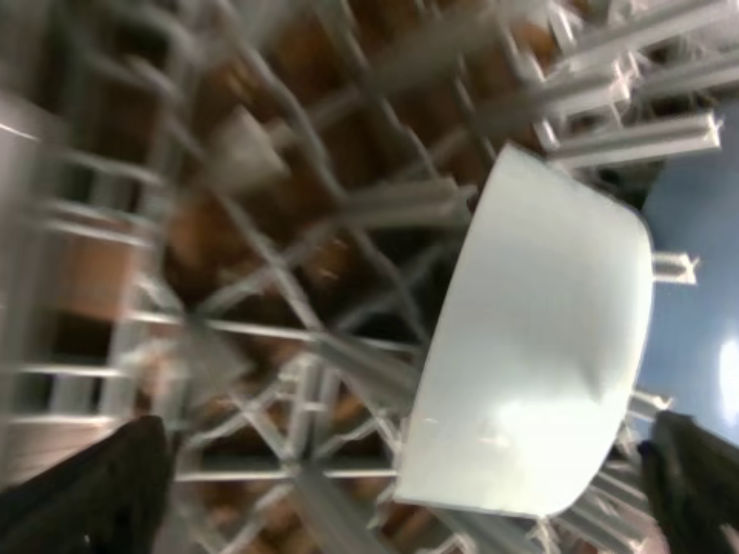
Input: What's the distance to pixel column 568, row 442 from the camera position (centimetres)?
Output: The depth is 12.1 cm.
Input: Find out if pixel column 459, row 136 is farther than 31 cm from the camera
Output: no
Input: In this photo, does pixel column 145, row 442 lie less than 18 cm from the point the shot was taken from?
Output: yes
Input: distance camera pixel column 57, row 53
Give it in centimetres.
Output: 14.8 cm, roughly.
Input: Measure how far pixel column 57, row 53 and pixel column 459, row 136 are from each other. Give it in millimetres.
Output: Roughly 147 mm in a straight line.
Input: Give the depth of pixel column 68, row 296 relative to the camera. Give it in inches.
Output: Approximately 6.7 in.
